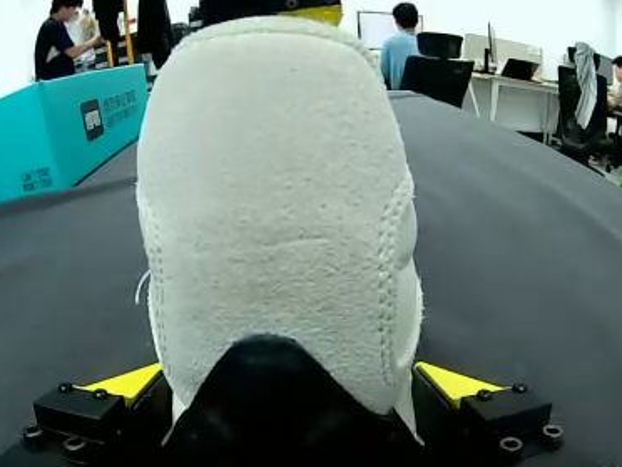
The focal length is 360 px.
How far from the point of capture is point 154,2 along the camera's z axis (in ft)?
5.730

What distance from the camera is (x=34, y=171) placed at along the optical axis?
0.326 metres

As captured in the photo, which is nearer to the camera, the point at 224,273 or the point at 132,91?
the point at 224,273

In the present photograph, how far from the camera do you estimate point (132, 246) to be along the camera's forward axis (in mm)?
229

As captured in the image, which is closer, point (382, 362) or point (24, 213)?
point (382, 362)

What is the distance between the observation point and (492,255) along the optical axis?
0.657 feet

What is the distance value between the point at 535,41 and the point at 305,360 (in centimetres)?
425.7

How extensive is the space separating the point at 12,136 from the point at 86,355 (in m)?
0.346

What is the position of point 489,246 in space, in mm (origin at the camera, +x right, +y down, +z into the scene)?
(116, 8, 210)

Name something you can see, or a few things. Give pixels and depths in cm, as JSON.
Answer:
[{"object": "shoe", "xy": [271, 210], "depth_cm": 6.4}]

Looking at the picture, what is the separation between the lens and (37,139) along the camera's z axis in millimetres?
309

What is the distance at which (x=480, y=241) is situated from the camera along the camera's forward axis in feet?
0.705

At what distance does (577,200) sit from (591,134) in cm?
258.8

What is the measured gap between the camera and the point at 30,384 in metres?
0.117

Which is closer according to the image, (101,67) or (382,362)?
(382,362)

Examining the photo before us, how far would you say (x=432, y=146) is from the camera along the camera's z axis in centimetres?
41.7

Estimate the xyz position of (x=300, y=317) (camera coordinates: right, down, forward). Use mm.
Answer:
(-2, 16, 66)

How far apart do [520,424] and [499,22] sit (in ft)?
12.907
